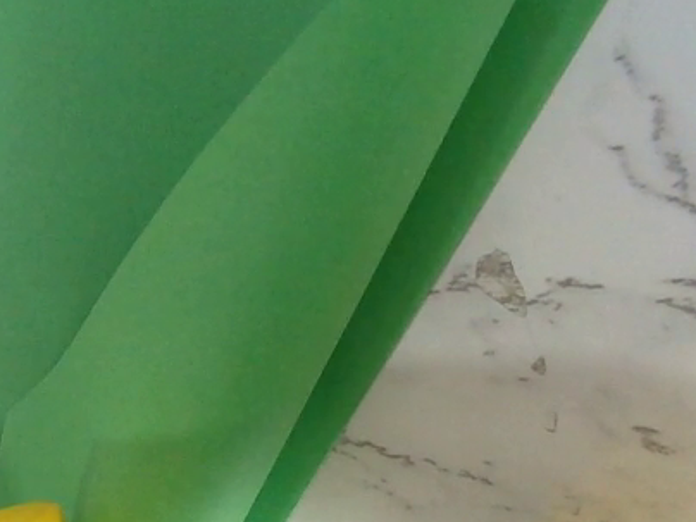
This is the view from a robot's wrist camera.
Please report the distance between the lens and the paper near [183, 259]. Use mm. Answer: 82 mm
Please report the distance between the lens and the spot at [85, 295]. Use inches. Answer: 3.7 in
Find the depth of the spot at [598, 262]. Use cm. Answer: 8.0 cm
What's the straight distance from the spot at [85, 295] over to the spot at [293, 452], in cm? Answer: 3.7 cm
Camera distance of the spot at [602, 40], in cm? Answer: 7.6 cm
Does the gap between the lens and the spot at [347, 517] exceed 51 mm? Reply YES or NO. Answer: YES
